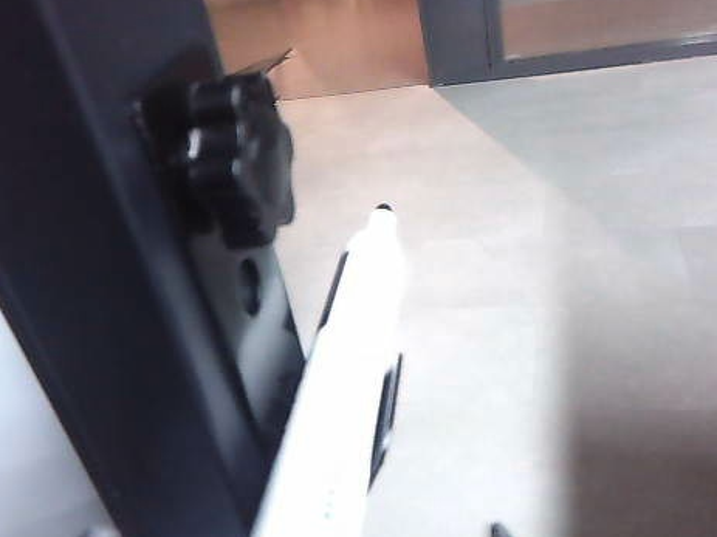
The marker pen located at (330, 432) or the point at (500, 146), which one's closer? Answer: marker pen located at (330, 432)
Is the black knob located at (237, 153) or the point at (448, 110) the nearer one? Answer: black knob located at (237, 153)
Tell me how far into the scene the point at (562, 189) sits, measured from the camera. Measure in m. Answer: 2.01
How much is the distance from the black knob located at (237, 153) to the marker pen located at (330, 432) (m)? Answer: 0.04
